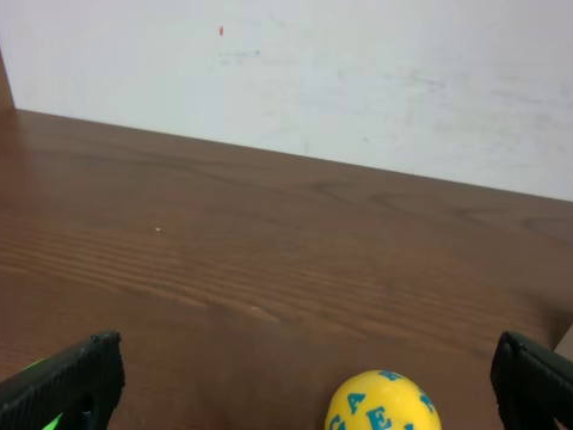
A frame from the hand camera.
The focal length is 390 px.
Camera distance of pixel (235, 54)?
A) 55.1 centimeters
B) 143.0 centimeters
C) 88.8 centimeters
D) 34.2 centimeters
A)

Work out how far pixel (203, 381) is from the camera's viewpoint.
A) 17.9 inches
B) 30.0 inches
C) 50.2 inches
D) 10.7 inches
D)

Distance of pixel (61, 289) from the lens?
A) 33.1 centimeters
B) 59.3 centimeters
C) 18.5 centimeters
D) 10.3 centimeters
A)

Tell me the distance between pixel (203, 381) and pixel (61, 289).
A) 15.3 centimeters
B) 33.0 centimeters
A)

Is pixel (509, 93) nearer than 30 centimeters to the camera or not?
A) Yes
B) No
B)

